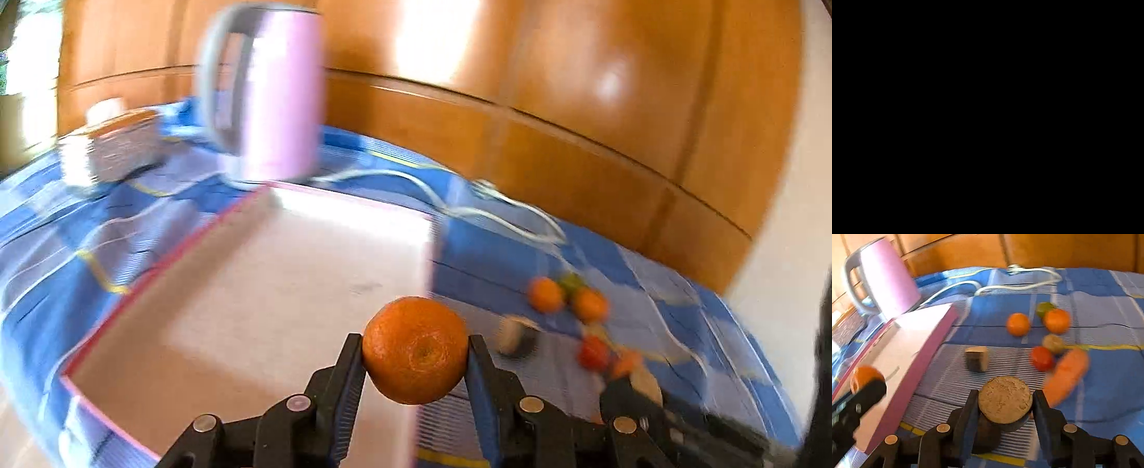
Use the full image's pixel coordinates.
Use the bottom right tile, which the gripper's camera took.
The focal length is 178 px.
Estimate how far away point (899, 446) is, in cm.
6.1
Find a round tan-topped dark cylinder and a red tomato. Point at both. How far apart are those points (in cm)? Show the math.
Round tan-topped dark cylinder: at (1005, 399), depth ≈ 10.7 cm
Red tomato: at (1042, 358), depth ≈ 19.9 cm
Gap in the image plane ≈ 4.6 cm
Depth gap = 19.9 - 10.7 = 9.2 cm
Total distance = sqrt(gap in the image plane^2 + depth gap^2) = sqrt(4.6^2 + 9.2^2) = 10.3 cm
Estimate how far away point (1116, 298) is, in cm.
29.8
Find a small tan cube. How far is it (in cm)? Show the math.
Pixel: (977, 358)
Opposite edges: (975, 346), (977, 372)
Span in the image = sqrt((977 - 975)^2 + (372 - 346)^2) = 26 px
Real span ≈ 3.3 cm
Depth = focal length * real span / span in the image = 178 * 3.3 / 26 = 22.6 cm
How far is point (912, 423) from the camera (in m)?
0.177
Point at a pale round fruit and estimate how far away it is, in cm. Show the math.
Pixel: (1053, 343)
Opposite edges: (1044, 337), (1063, 350)
Span in the image = sqrt((1063 - 1044)^2 + (350 - 337)^2) = 23 px
Real span ≈ 3.0 cm
Depth = focal length * real span / span in the image = 178 * 3.0 / 23 = 23.2 cm
